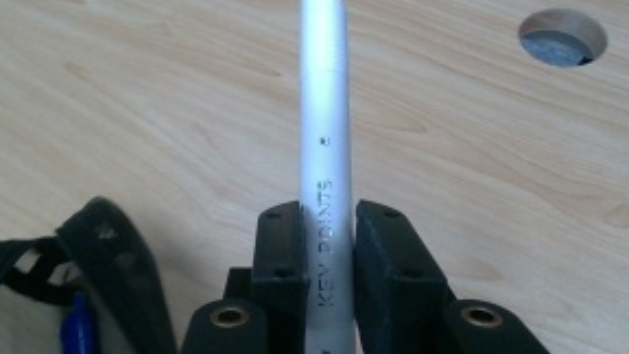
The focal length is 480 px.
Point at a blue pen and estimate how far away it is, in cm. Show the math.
Location: (79, 339)
Edge pixels: (61, 337), (98, 334)
Size in the image = √((98 - 61)² + (337 - 334)²) = 37 px
Physical size ≈ 1.9 cm
Depth = focal length × physical size / size in the image = 480 × 1.9 / 37 = 24.6 cm
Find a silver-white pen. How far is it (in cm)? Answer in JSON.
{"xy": [326, 158], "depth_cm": 10.2}
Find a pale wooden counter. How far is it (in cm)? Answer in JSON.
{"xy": [40, 103], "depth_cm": 31.7}
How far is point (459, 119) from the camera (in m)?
0.27
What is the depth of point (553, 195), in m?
0.24
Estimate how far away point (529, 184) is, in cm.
24.6
